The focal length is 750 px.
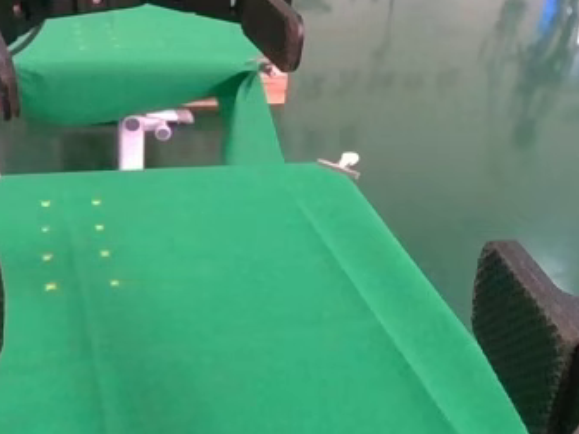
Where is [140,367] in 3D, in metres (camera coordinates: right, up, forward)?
(-0.144, -0.144, 0.707)

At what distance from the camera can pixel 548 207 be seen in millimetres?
1919

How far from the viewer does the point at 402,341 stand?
77.3cm

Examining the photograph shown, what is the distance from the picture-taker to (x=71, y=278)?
0.81 m

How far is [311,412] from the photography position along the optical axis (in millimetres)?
685

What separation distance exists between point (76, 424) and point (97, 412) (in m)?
0.02

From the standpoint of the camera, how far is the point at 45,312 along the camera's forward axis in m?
0.76

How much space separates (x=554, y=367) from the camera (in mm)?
124

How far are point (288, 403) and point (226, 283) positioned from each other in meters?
0.18

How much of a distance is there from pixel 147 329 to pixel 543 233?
4.238 feet

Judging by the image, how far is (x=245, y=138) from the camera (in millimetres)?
1318

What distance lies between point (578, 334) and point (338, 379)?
0.62m

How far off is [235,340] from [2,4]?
0.54 m

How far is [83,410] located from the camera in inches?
25.84

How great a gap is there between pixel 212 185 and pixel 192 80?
378mm

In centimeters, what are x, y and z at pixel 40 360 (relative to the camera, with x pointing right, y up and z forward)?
(-24.1, -13.9, 70.1)

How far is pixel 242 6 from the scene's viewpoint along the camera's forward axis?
0.29 m

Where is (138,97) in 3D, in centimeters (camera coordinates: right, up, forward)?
(-26.5, 20.9, 129.2)
